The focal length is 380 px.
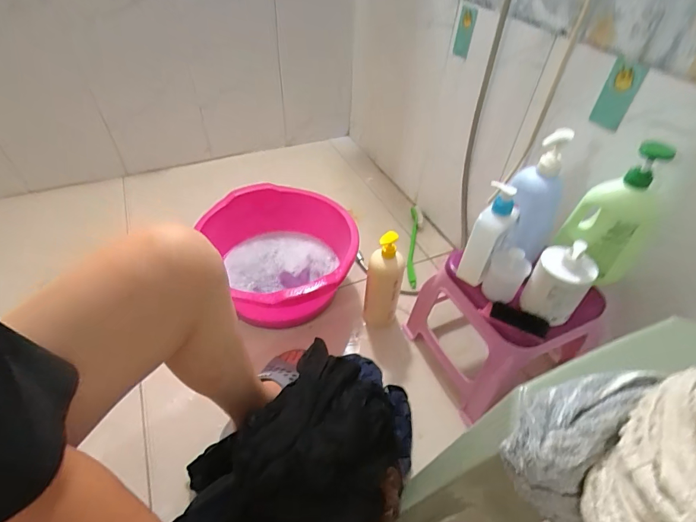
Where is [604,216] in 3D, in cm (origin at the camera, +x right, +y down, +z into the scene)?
(43.0, -7.5, 63.9)

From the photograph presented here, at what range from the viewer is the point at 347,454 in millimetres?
540

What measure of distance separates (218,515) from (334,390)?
0.24 m

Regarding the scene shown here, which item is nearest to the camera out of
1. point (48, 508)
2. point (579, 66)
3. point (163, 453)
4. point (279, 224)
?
point (48, 508)

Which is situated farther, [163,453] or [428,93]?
[428,93]

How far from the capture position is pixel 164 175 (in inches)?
55.17

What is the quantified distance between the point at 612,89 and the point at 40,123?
5.886 ft

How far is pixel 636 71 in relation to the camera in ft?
1.99

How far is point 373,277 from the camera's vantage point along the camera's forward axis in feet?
2.83

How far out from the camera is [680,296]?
2.226ft

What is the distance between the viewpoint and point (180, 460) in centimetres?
78.9

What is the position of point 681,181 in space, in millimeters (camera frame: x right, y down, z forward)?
(493, -117, 564)

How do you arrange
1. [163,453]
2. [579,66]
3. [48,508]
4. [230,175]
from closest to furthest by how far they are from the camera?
1. [48,508]
2. [579,66]
3. [163,453]
4. [230,175]

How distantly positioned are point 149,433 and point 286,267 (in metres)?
0.49

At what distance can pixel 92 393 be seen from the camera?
0.41 m

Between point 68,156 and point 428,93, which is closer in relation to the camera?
point 428,93

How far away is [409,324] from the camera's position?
3.118 feet

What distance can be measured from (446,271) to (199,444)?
24.91 inches

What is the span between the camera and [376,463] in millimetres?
545

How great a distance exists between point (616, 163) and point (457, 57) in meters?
0.47

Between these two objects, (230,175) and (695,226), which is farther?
(230,175)

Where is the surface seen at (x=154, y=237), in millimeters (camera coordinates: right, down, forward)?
(-218, -26, 429)

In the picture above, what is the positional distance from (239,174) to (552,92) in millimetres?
1063
